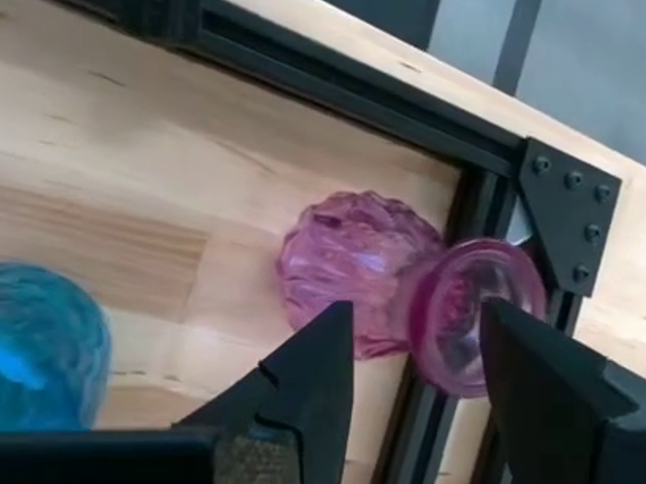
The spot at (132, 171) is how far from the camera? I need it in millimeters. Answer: Approx. 195 millimeters.
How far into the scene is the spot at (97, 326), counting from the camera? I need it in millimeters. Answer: Approx. 183 millimeters.
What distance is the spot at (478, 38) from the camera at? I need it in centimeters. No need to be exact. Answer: Approx. 120 centimeters.
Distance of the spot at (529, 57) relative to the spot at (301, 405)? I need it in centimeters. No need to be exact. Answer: Approx. 139 centimeters.
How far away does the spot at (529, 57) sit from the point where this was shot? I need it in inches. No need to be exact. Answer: Approx. 49 inches.
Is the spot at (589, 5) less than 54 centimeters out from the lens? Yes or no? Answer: No.
